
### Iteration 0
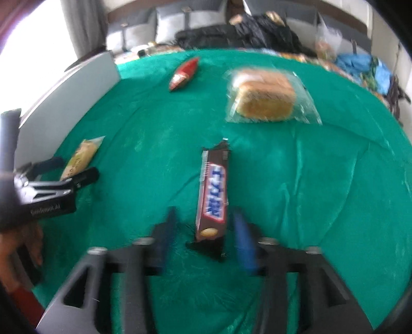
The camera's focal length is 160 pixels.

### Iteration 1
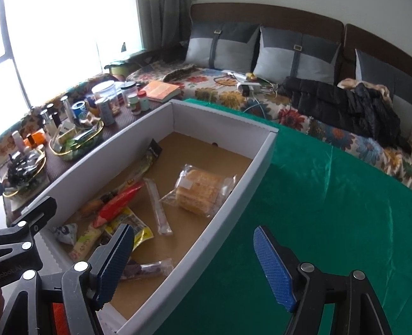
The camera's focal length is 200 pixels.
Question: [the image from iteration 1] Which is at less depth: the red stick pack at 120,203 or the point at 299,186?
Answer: the red stick pack at 120,203

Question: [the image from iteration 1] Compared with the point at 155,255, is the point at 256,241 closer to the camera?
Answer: yes

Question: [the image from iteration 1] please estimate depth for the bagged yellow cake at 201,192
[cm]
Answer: around 34.7 cm

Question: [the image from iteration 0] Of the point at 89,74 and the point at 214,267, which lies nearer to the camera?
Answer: the point at 214,267

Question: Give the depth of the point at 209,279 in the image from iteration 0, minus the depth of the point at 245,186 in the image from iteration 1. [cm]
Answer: -19.3 cm

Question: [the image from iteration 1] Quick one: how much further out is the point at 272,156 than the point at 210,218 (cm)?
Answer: around 13.9 cm

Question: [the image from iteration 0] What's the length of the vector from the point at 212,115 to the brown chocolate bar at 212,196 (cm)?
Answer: around 12.4 cm

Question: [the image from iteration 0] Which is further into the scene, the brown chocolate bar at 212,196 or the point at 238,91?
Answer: the point at 238,91

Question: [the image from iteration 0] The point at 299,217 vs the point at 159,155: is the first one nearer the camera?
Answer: yes

